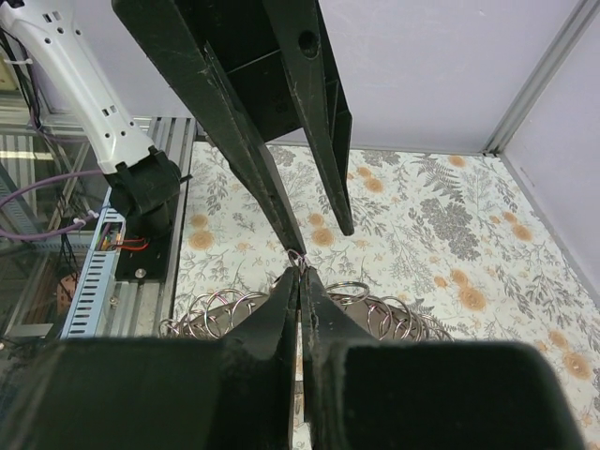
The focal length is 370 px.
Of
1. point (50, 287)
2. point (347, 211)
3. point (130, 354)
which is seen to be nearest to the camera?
point (130, 354)

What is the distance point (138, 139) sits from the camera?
46.5cm

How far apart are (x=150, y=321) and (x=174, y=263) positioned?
0.316 ft

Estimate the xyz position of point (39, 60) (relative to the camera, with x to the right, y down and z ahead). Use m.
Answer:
(-0.289, -0.185, 0.398)

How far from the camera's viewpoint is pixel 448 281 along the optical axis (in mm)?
612

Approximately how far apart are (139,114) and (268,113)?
71.6 centimetres

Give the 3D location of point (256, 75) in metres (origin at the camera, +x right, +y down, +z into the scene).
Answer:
(-0.020, -0.066, 0.157)

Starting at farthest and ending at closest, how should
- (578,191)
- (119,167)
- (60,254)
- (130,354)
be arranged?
1. (578,191)
2. (60,254)
3. (119,167)
4. (130,354)

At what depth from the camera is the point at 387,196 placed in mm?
722

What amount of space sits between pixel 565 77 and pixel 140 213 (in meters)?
0.832

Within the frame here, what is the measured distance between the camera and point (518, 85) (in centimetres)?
79.8

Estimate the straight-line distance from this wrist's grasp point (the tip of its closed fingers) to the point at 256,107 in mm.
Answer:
77

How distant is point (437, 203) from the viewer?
732 mm

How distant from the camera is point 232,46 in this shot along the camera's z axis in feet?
0.488

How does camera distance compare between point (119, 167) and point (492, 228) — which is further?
point (492, 228)

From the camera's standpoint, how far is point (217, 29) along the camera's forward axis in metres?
0.145

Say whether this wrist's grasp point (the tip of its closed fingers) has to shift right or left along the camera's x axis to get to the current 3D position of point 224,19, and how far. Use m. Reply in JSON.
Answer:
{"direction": "left", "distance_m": 0.030}

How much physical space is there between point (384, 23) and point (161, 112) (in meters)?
0.479

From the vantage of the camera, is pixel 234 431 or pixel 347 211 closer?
pixel 234 431

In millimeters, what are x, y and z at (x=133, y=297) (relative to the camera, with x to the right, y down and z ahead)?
(-239, 96, 514)

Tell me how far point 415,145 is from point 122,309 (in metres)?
0.743

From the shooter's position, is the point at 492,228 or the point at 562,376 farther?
the point at 492,228

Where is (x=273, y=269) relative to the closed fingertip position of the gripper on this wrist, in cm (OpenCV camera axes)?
(-4.6, 4.5, 42.8)

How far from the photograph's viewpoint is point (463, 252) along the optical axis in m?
0.659

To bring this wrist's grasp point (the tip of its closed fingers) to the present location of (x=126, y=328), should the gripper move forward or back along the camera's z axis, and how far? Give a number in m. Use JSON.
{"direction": "forward", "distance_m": 0.335}

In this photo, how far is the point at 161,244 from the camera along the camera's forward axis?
56.6cm

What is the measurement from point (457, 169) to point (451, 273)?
0.296 m
